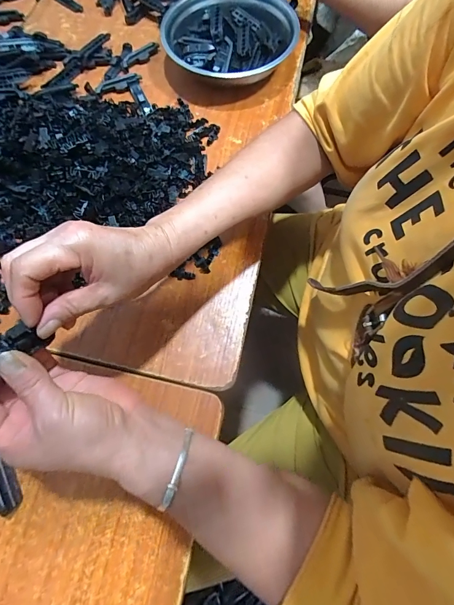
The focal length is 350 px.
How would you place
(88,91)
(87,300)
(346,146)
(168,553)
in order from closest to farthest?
(87,300) → (346,146) → (168,553) → (88,91)

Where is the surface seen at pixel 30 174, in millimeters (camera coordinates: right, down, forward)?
(-238, -159, 408)

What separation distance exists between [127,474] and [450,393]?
22.5cm

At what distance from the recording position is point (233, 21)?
1.657ft

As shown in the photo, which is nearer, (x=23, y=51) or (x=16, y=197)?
(x=16, y=197)

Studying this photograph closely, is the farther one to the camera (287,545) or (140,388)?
(140,388)

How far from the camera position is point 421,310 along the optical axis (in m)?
0.230

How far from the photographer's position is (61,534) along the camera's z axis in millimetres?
370

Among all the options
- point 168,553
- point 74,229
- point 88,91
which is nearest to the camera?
point 74,229

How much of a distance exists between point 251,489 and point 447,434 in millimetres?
154

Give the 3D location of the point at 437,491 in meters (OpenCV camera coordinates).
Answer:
(0.124, 0.108, 0.221)

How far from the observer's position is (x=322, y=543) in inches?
10.89

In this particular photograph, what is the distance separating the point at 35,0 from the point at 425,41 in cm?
71.6

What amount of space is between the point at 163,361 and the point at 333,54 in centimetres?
66.2

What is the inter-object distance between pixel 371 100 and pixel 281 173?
101 millimetres

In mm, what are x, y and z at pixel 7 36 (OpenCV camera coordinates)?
(-363, -442, 519)

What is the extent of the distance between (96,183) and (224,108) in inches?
9.06

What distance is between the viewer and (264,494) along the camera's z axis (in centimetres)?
29.6

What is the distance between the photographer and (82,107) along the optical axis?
0.485 meters

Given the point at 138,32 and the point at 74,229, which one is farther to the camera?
the point at 138,32

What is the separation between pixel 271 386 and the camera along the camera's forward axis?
95.6cm

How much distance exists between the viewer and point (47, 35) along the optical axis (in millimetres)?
548

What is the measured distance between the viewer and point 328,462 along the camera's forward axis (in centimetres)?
44.6
